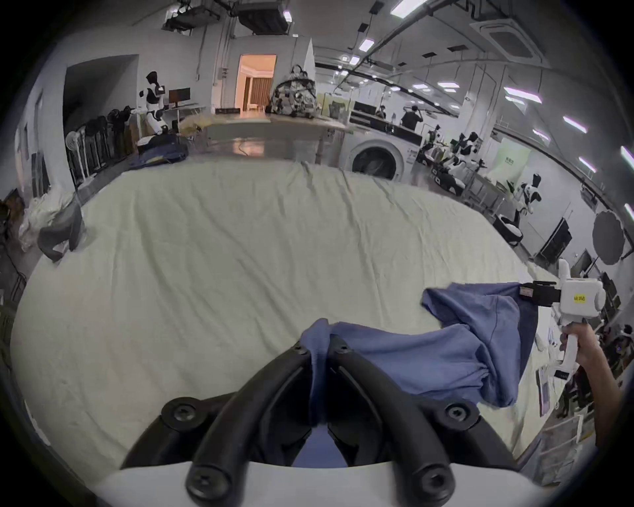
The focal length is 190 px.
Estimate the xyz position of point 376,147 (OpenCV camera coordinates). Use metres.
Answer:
(0.429, -0.771, 1.180)

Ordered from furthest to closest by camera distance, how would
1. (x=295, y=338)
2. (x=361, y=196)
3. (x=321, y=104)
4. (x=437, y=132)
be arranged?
(x=321, y=104) → (x=437, y=132) → (x=361, y=196) → (x=295, y=338)

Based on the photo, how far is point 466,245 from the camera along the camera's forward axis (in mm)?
539

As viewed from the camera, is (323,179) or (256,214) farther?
(323,179)

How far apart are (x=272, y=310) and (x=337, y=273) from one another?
140mm

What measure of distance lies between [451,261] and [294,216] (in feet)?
1.479

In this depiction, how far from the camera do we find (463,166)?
10.254ft

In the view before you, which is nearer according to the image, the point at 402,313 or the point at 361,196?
the point at 402,313

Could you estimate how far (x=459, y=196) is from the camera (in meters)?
3.451

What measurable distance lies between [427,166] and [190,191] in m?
6.799

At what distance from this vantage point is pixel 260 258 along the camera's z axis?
0.328 m

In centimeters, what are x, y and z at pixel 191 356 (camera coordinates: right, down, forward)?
(-16.2, 13.2, 18.4)

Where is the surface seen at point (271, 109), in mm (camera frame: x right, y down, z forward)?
(-273, -873, 892)

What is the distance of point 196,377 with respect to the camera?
0.168 m

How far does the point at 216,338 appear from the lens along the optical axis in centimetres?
21.3

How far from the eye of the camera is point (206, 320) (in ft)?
0.737

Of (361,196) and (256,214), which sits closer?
(256,214)

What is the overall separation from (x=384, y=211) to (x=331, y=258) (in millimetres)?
305

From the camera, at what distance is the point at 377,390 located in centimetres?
6.3

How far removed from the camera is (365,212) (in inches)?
20.88

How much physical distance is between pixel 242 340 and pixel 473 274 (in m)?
0.599

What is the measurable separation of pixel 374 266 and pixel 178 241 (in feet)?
1.311

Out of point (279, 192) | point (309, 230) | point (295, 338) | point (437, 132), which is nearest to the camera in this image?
point (295, 338)
